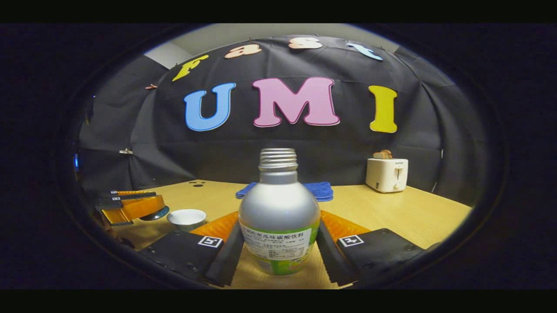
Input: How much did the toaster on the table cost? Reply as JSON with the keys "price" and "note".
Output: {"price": null, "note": "The photo doesn't show what the toaster cost, so I can't tell."}
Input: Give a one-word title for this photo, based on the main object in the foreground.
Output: Bottle
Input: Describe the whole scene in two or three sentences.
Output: A fisheye view shows a gripper with orange fingers around a silver container with a threaded neck and a printed label, in front of a light wooden table. A small white bowl, a blue cloth and a white toaster are on the table. Behind them, large colorful letters hang on a black backdrop.
Input: How far from the point located at (187, 218) is point (280, 256)?
Output: 240 millimeters
Input: I'm trying to figure out if point (187, 167) or the point located at (187, 218) is closer to the camera. Which?
Output: the point located at (187, 218)
